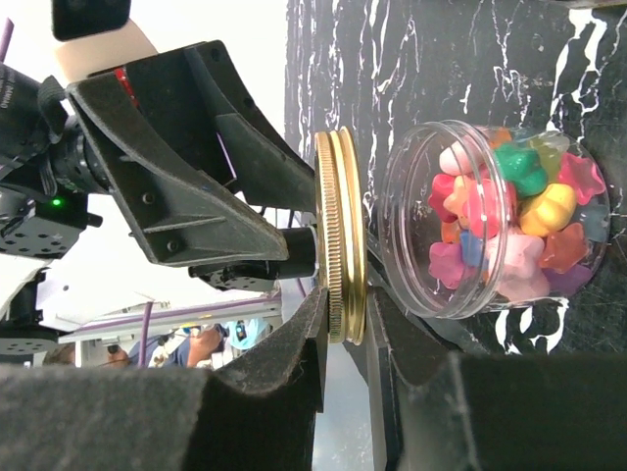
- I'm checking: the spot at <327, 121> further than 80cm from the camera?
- no
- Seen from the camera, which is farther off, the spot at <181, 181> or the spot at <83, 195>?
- the spot at <83, 195>
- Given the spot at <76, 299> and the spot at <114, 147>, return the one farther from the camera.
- the spot at <76, 299>
